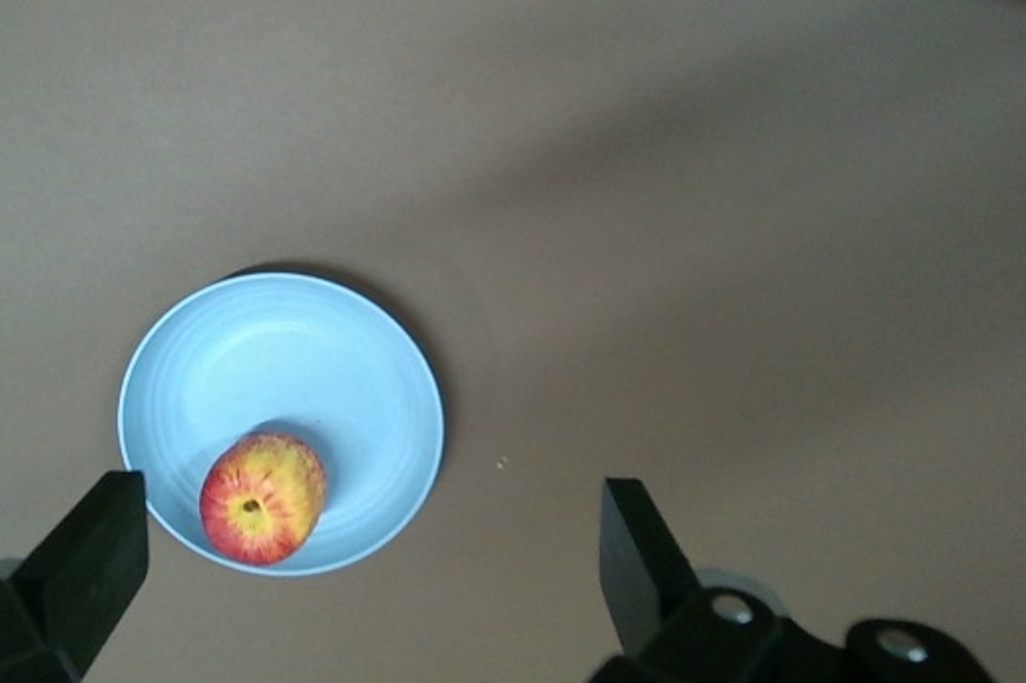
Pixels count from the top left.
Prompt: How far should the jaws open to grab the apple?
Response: approx. 2.6 inches

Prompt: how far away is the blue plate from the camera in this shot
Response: approx. 19.0 inches

